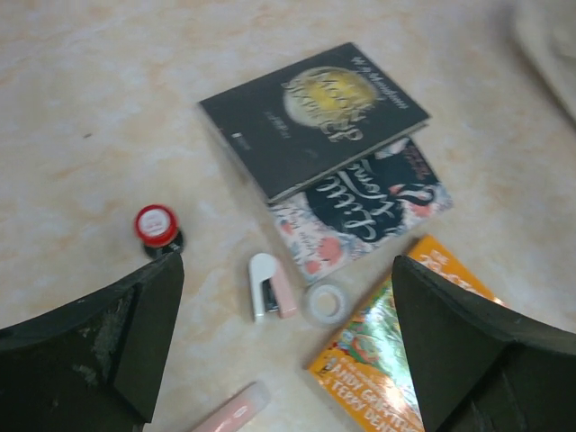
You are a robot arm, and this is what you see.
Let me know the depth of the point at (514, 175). The distance from the camera to the point at (514, 175) is 0.498 meters.
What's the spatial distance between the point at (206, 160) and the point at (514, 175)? In the real scene, the point at (206, 160) and the point at (514, 175) are separated by 0.386 meters, point to point.
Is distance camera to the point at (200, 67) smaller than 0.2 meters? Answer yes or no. No
